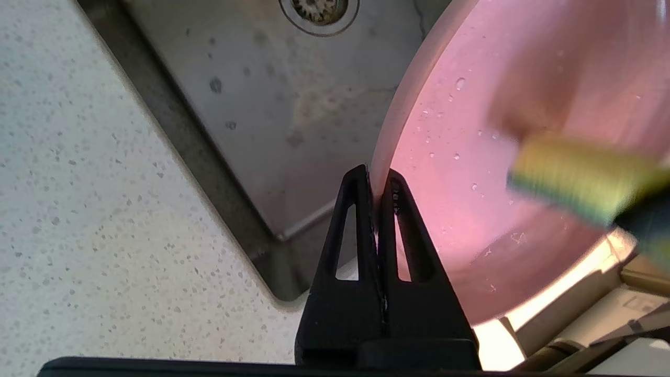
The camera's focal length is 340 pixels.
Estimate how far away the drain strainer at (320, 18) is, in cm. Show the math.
Real size ≈ 10.0 cm
Edges: (287, 18), (354, 18)
Size in pixels = 354 - 287 = 67 px
Distance = focal length * real size / size in pixels = 340 * 10.0 / 67 = 50.7 cm
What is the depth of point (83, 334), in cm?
22.4
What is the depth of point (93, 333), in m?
0.225
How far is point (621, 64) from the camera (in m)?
0.170
